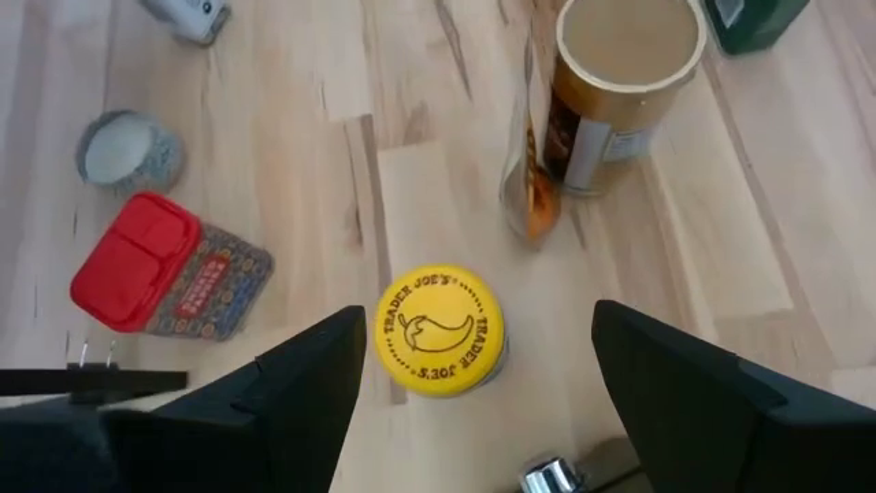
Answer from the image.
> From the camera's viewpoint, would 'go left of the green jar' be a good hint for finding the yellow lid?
yes
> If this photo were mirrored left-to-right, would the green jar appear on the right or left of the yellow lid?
left
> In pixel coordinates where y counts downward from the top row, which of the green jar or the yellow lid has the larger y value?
the yellow lid
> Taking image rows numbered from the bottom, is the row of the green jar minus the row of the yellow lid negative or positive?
positive
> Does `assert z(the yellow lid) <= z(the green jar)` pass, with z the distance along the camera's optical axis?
yes
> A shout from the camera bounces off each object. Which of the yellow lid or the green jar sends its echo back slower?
the green jar
